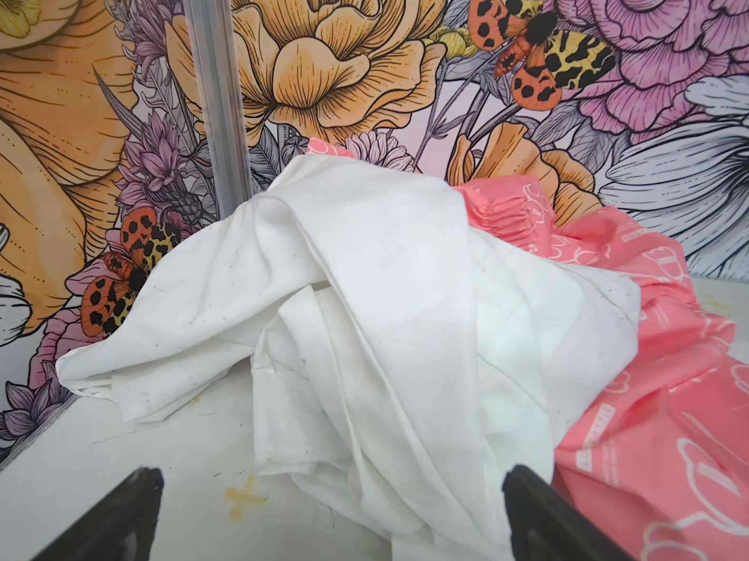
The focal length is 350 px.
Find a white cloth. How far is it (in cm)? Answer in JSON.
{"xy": [434, 348], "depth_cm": 12.7}
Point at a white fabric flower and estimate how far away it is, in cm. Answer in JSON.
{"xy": [738, 183], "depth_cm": 37.1}
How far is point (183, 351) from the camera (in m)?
0.223
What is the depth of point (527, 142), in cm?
40.7
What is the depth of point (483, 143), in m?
0.420
